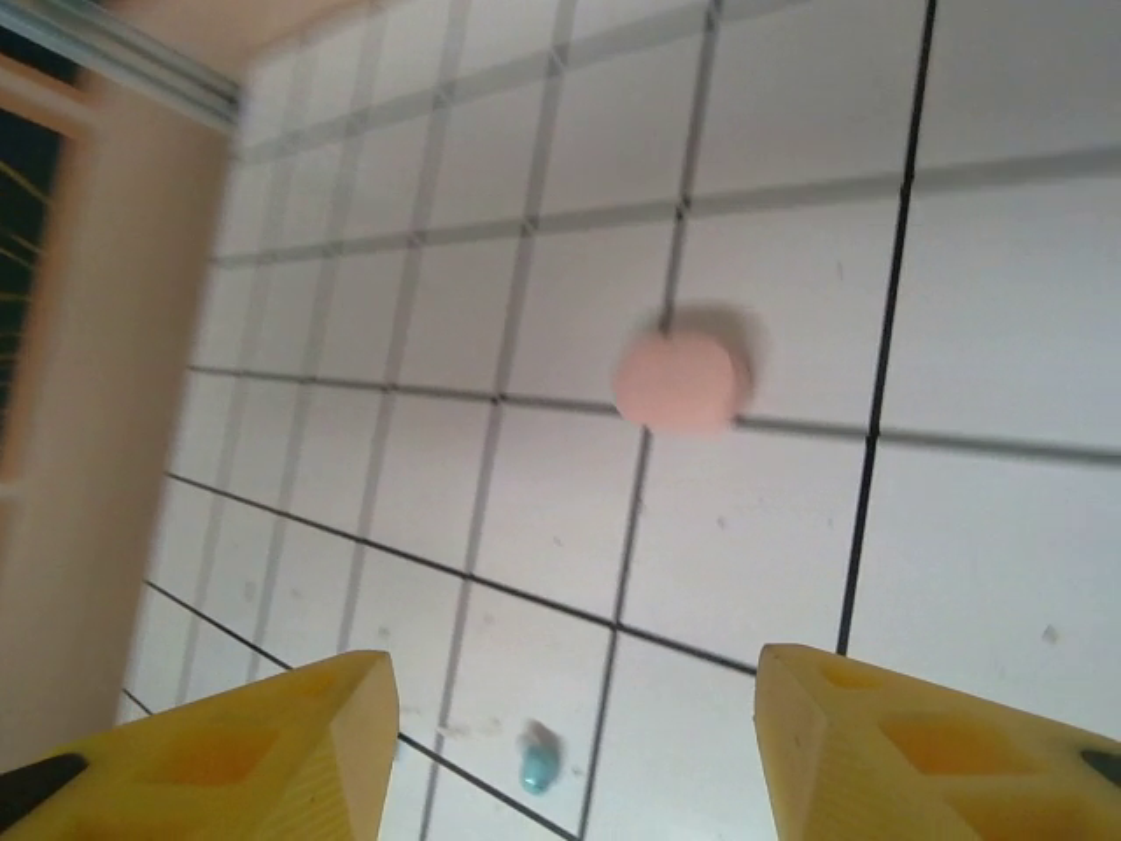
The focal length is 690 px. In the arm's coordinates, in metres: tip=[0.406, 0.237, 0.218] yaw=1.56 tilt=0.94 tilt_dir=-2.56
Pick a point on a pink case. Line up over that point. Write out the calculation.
Pink case: pixel (682, 379)
Where the gripper would land: (915, 640)
Error right in the image ≈ -0.070 m
Error up in the image ≈ 0.106 m
Image right, in the arm's axes = (cos(yaw), sin(yaw)) = (cos(1.56), sin(1.56)) = (0.011, 1.000)
Image up, in the arm's axes = (-sin(yaw), cos(yaw)) = (-1.000, 0.011)
Move = error right × image right + error up × image up = -0.070 × (0.011, 1.000) + 0.106 × (-1.000, 0.011) = (-0.107, -0.069) m
Target = tip + move = (0.406, 0.237) + (-0.107, -0.069) = (0.299, 0.168) m
Length of the move = √((-0.107)² + (-0.069)²) = 0.127 m
Already lined up (within 0.02 m)? 0.127 ≥ 0.02, so no
